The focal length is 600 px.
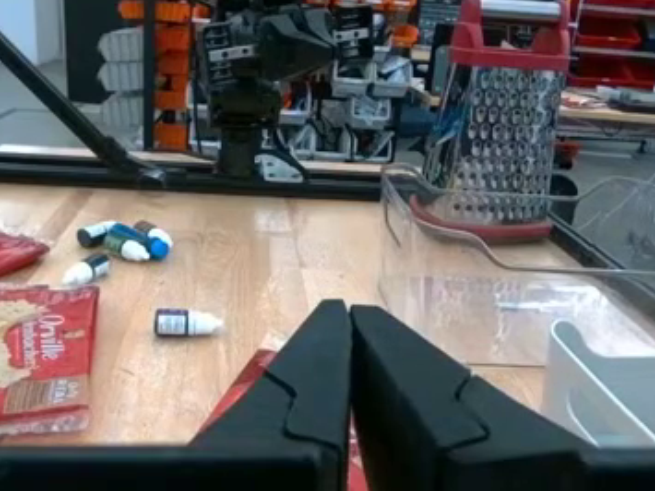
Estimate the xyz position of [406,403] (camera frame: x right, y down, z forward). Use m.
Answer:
(0.009, 0.018, 0.070)

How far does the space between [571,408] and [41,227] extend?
1.677 feet

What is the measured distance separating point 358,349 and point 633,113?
9.362 ft

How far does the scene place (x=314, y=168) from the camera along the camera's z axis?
84.0 cm

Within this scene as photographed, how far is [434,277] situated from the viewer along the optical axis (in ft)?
1.427

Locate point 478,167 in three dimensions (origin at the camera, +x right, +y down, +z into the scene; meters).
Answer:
(0.163, -0.086, 0.658)

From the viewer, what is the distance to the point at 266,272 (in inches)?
21.70

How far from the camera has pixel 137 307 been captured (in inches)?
18.51

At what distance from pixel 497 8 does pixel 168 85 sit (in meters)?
2.267

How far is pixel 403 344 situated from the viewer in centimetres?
8.6

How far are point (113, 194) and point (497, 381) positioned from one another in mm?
495

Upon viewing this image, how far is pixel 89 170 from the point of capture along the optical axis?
726 millimetres

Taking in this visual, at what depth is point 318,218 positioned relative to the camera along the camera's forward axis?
2.282 ft

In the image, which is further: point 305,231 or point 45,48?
point 45,48

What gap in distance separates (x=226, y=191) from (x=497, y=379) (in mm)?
433

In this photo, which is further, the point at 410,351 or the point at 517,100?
the point at 517,100

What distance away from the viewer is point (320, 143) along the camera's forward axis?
249.3cm

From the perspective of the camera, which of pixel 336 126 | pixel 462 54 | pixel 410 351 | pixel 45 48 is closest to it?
pixel 410 351

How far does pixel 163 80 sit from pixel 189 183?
2109mm

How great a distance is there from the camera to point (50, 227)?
594mm

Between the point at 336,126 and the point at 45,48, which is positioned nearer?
the point at 336,126

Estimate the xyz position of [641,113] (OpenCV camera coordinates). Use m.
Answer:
(1.323, -0.562, 2.590)

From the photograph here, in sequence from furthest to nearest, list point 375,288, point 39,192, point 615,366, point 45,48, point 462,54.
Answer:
1. point 45,48
2. point 39,192
3. point 462,54
4. point 375,288
5. point 615,366
